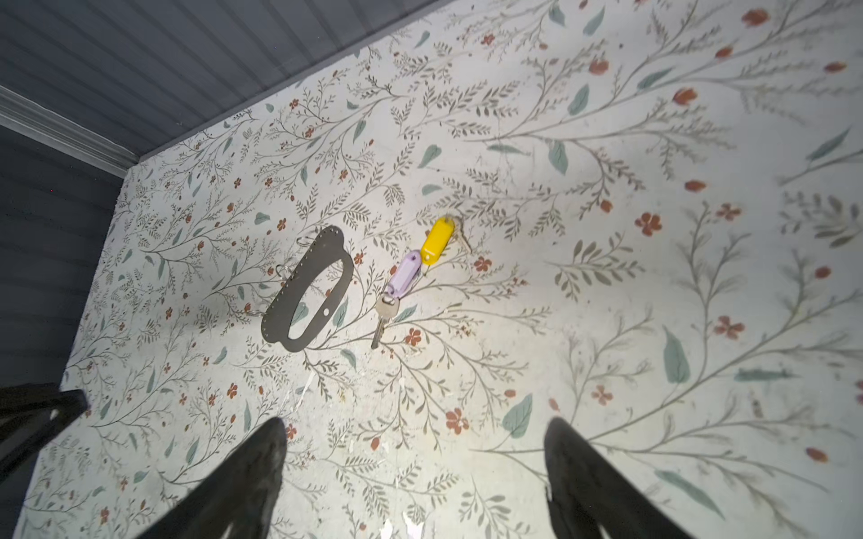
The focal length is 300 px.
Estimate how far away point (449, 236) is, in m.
0.29
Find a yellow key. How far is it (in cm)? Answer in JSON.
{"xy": [445, 225], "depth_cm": 29.6}
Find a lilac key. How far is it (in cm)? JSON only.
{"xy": [402, 277], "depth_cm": 30.2}
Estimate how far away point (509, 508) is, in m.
0.22
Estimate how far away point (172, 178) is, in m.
0.57
